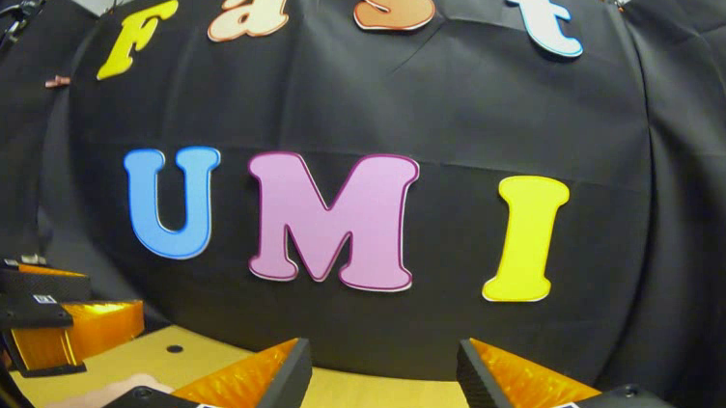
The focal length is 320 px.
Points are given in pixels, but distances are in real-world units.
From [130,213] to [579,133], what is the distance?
1.142 m

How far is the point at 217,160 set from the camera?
2.079 ft

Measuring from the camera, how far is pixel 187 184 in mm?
647

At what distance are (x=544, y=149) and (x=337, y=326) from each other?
614 millimetres

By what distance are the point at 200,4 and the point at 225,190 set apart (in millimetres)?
694

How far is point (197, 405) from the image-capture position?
0.214ft

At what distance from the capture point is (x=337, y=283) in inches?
24.12

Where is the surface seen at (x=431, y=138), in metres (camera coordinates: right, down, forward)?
(0.129, -0.143, 0.566)

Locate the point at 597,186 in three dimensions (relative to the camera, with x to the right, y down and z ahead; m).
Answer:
(0.495, -0.044, 0.515)

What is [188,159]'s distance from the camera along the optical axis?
2.112ft

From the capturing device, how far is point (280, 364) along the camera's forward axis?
0.374 ft

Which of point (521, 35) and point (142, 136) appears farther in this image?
point (142, 136)

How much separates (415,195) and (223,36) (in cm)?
67.6

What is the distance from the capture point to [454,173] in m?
0.562

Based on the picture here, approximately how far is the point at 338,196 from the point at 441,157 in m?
0.215

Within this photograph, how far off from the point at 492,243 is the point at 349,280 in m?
0.298

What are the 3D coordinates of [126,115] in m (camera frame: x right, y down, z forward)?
(-0.711, -0.300, 0.677)

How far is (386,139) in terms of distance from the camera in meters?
0.577

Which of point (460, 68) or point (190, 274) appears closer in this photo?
point (460, 68)

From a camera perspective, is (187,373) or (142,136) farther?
(142,136)

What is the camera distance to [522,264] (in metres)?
0.548
